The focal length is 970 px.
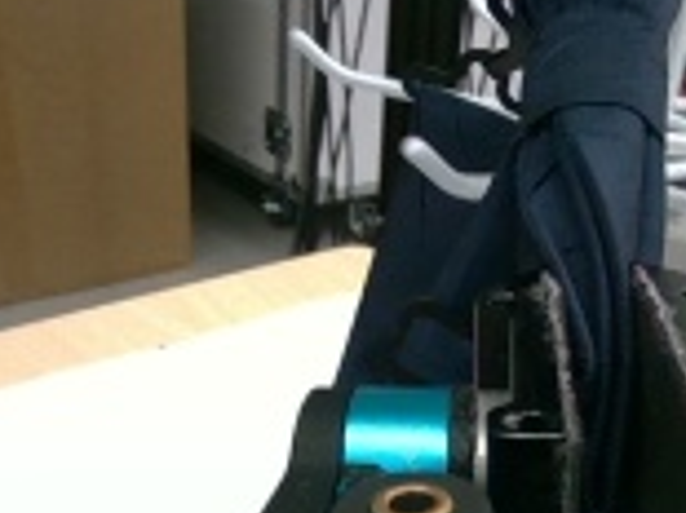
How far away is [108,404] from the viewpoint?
0.480 meters

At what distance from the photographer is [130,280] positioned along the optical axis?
6.911 feet

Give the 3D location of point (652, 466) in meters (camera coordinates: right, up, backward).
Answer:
(0.031, -0.021, -0.092)

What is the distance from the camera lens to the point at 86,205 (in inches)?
78.31

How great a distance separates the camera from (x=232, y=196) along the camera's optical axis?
8.330ft

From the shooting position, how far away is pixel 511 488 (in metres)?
0.079

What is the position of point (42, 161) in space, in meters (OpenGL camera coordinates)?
(-0.548, 0.173, -1.915)

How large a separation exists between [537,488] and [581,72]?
62mm

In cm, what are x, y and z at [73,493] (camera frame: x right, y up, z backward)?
(-11.1, -10.0, -41.8)

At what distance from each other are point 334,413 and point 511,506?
0.018 meters

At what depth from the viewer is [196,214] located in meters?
2.419

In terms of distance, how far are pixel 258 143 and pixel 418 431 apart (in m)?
2.292

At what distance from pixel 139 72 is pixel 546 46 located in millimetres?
1889

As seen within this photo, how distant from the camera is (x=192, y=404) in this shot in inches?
18.94

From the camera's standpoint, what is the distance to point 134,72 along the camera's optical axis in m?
1.938

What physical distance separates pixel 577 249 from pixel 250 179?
2.361 meters

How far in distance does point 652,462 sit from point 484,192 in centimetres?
5.4

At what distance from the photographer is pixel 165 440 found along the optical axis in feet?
1.491

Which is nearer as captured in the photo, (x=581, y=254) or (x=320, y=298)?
(x=581, y=254)
